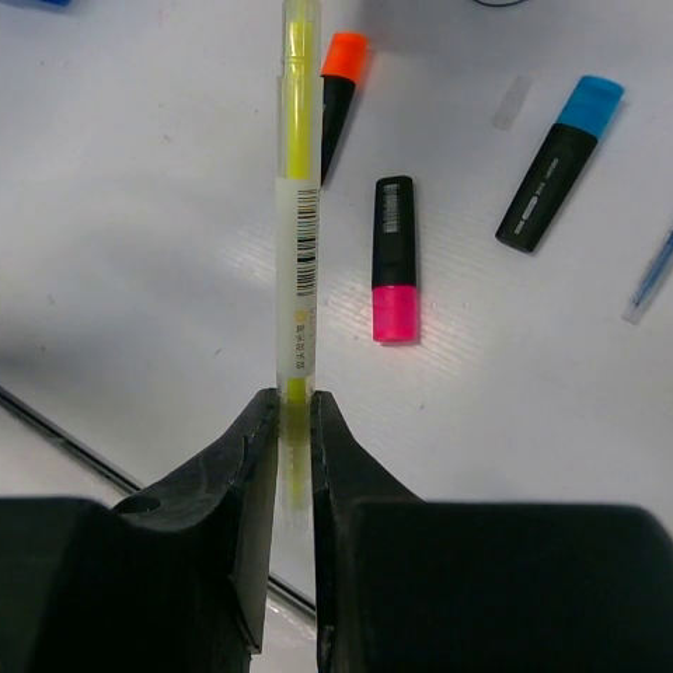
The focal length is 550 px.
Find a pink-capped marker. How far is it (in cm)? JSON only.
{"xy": [396, 293], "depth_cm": 33.0}
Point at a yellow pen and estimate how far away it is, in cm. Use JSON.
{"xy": [299, 83], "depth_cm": 11.3}
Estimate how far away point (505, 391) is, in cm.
31.4
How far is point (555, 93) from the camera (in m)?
0.330
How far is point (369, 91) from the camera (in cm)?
37.4
